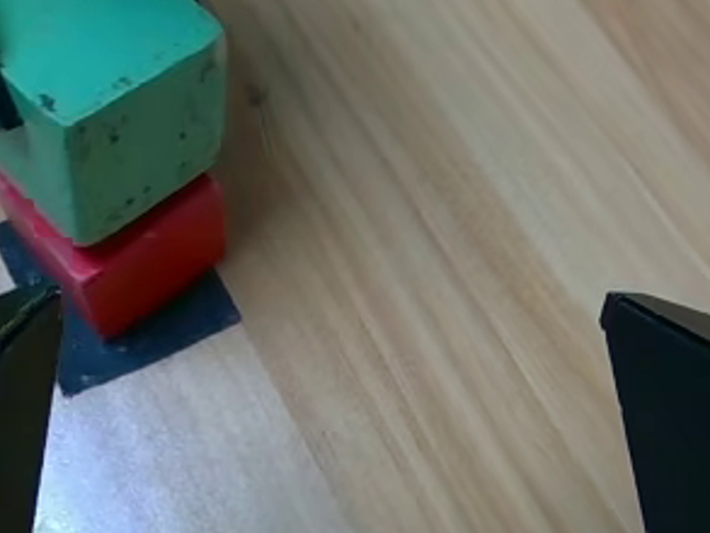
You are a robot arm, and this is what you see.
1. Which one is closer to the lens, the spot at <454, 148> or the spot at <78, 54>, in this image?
The spot at <78, 54>.
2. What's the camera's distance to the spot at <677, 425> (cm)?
11.3 cm.
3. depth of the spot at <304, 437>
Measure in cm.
23.6 cm.
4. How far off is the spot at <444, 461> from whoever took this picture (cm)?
23.7 cm.
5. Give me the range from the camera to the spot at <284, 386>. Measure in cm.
24.2 cm.
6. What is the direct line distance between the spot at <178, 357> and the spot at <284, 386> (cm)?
2.8 cm.
